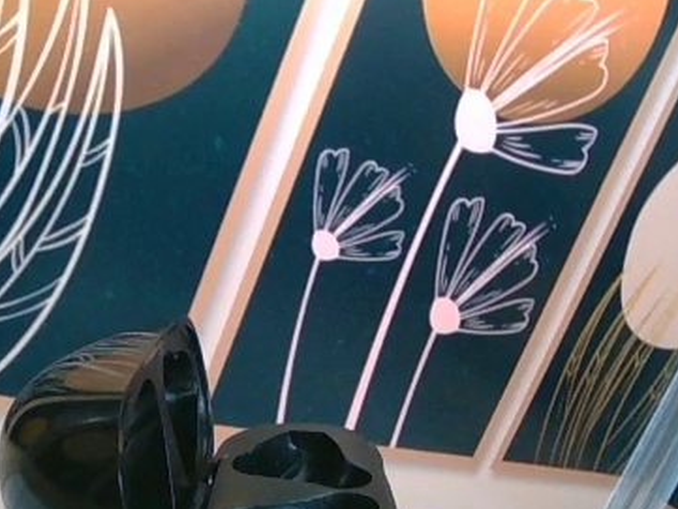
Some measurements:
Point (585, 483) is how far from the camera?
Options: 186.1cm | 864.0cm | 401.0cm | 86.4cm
86.4cm
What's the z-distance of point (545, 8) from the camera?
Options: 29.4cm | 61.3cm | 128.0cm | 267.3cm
61.3cm
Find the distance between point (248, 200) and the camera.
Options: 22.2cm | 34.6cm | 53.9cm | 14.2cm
53.9cm
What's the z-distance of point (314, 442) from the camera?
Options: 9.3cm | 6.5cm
9.3cm
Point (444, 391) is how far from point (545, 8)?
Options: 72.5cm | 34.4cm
34.4cm
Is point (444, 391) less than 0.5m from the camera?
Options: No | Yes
No
